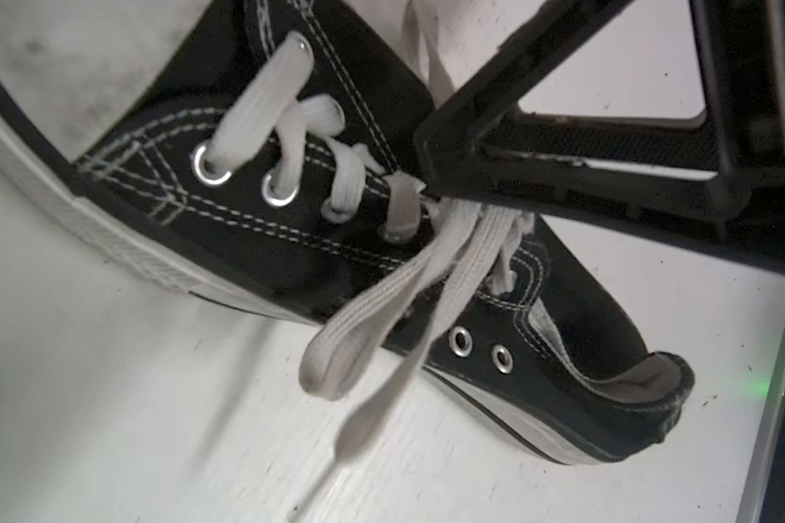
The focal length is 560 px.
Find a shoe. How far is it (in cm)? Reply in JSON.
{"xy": [192, 102], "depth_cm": 11.6}
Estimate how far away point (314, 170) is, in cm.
13.3
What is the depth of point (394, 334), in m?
0.15
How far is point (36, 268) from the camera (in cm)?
13.3
